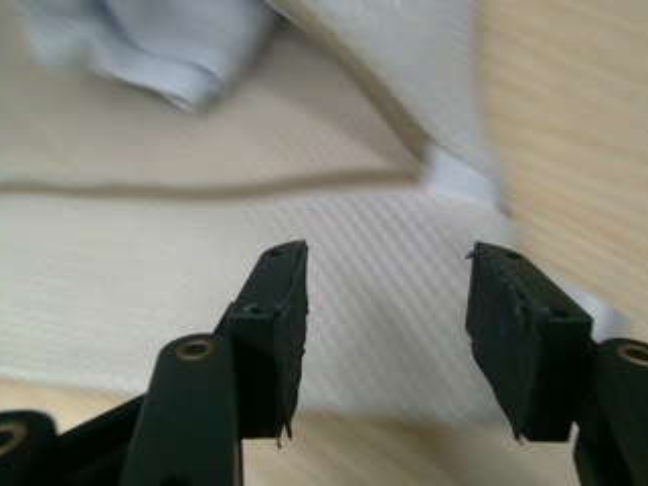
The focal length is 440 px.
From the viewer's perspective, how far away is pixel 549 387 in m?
0.068

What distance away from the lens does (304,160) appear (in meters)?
0.172

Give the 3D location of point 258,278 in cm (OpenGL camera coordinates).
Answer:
(-1.2, -0.7, -8.5)

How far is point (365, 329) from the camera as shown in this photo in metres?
0.140

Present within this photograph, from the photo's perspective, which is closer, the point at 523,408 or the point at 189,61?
the point at 523,408

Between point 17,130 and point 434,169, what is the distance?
0.178 meters

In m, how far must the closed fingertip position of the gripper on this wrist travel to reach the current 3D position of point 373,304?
0.033

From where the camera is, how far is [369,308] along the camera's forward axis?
142 millimetres

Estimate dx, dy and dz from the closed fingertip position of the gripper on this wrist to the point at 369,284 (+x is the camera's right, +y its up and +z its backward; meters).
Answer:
(0.001, -0.005, -0.034)

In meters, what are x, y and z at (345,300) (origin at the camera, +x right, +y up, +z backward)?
(0.007, -0.019, -0.144)

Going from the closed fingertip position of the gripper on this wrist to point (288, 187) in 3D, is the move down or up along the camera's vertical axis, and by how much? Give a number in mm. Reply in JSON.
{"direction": "up", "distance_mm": 30}

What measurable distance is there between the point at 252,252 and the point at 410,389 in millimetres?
70

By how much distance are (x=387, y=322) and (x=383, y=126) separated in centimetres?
8.0

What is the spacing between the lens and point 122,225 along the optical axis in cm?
16.8

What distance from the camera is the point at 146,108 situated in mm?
197

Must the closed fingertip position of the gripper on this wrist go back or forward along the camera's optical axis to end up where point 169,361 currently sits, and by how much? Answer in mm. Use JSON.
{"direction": "back", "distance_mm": 46}

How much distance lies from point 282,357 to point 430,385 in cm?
7.4

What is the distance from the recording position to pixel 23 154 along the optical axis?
0.619ft

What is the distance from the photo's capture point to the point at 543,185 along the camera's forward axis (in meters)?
0.159

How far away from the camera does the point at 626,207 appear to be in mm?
153

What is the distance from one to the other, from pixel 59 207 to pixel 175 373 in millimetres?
141

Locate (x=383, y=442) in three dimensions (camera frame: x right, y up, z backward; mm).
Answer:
(17, -57, -125)

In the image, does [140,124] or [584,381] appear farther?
[140,124]

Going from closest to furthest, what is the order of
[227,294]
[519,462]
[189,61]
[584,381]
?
[584,381]
[519,462]
[227,294]
[189,61]

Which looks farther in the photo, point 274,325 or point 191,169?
point 191,169

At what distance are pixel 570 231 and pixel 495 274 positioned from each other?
8.3cm

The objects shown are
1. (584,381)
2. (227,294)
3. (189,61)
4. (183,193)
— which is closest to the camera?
(584,381)
